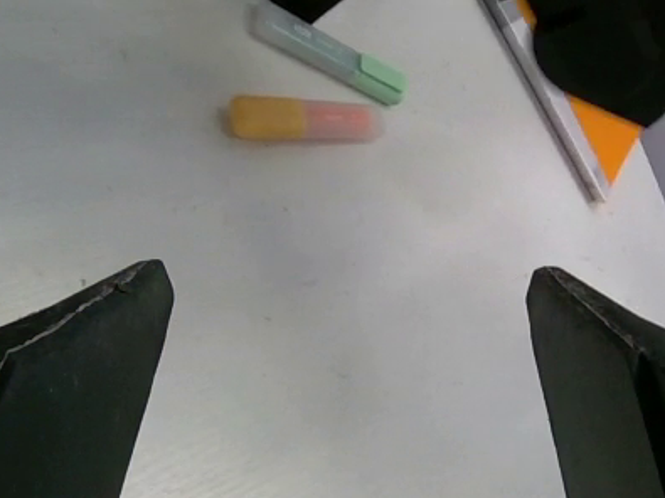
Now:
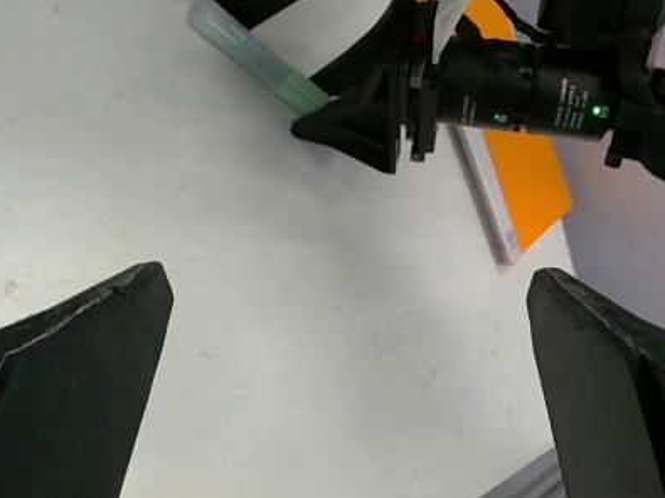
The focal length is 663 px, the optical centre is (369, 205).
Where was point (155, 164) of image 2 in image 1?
[252, 193]
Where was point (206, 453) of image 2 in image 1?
[359, 471]
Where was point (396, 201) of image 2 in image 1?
[480, 164]
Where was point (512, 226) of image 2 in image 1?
[597, 159]
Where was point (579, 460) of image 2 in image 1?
on the gripper
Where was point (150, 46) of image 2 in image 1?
[220, 68]
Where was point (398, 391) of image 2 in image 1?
[519, 360]
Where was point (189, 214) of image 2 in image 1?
[294, 236]
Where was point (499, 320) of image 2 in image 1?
[598, 261]
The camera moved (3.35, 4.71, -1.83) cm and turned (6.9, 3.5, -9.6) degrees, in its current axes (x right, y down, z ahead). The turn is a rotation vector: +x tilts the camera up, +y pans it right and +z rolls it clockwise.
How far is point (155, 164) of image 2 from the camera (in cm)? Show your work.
In image 1: (252, 193)
Lens distortion: small
Corrected for the turn = (252, 193) rotated by (-6.9, -3.5, 9.6) degrees = (206, 250)
Disparity in y = 250 - 164 = 86 px
Pixels from centre = 250 - 205 = 45 px
Depth = (focal length * move down - pixels from centre * move ahead) / disparity = (663 * 4.71 - 45 * (-1.83)) / 86 = (3122.73 - (-82.35)) / 86 = 3205.08 / 86 = 37.3 cm
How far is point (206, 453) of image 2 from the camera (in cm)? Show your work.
In image 1: (359, 471)
Lens distortion: small
Corrected for the turn = (359, 471) rotated by (-6.9, -3.5, 9.6) degrees = (263, 561)
Disparity in y = 561 - 453 = 108 px
Pixels from centre = 561 - 205 = 356 px
Depth = (focal length * move down - pixels from centre * move ahead) / disparity = (663 * 4.71 - 356 * (-1.83)) / 108 = (3122.73 - (-651.48)) / 108 = 3774.21 / 108 = 34.9 cm
